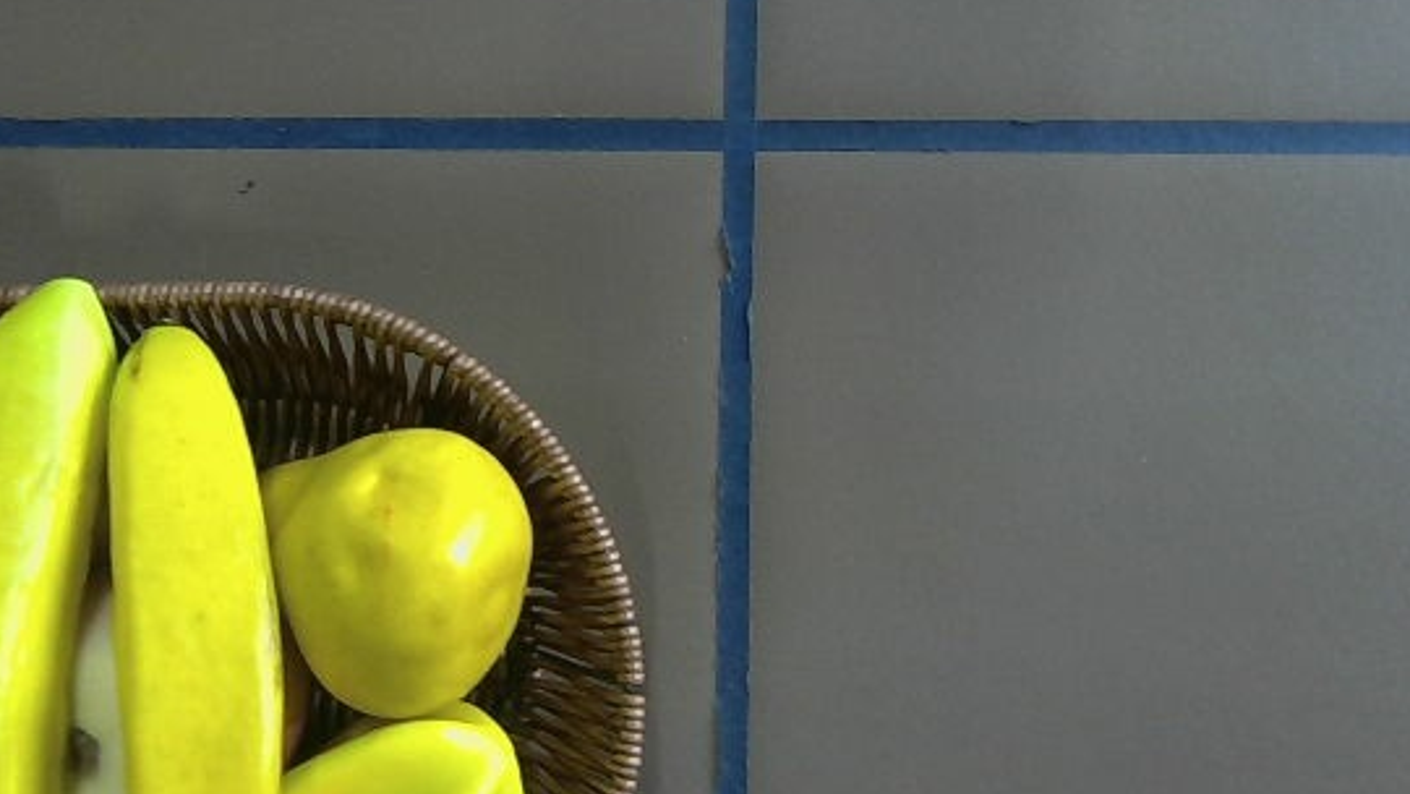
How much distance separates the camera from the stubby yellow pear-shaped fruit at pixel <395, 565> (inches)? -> Its depth is about 12 in.
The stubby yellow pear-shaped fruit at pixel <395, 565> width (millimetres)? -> Around 66 mm, I'd say.
